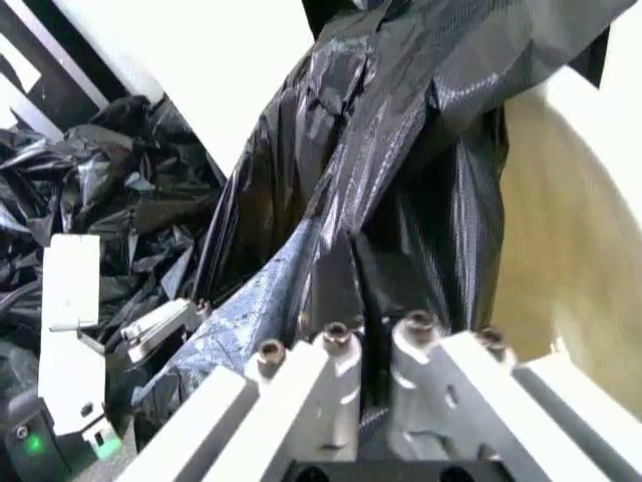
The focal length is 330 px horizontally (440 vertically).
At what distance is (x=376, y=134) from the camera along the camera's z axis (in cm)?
12.8

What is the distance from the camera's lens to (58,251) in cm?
19.5

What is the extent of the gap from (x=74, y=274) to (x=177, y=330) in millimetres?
66

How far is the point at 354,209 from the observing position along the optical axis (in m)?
0.126

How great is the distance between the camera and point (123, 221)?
703 millimetres

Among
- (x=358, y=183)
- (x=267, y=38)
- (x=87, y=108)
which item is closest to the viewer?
(x=358, y=183)

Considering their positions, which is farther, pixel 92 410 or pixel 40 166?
pixel 40 166

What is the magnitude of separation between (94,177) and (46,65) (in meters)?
0.443

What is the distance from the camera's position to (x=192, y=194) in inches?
31.27

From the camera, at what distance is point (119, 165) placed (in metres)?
0.672

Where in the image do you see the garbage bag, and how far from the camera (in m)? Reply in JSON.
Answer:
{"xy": [373, 161], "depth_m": 0.126}

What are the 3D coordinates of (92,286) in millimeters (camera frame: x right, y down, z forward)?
(-137, 21, 196)

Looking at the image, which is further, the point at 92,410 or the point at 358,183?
the point at 92,410

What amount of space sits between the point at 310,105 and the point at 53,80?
1027 mm

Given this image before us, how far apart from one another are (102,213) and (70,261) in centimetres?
56.6

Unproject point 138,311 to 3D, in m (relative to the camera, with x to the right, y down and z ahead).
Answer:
(-0.411, 0.122, 0.744)

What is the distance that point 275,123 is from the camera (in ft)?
0.676

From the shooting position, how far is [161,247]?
0.747 meters
